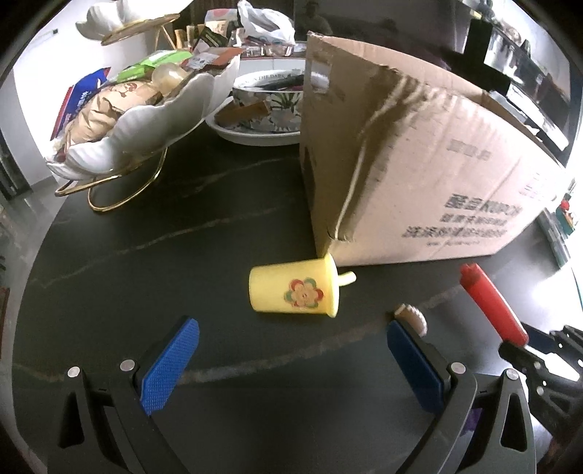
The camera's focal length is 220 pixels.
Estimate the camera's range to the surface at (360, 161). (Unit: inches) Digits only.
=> 3.6
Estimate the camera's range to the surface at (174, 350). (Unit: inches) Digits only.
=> 3.2
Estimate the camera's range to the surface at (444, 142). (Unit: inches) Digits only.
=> 2.9
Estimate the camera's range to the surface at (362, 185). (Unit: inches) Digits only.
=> 4.0
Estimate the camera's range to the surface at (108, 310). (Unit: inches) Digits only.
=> 6.0
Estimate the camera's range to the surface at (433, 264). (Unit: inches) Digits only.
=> 7.5
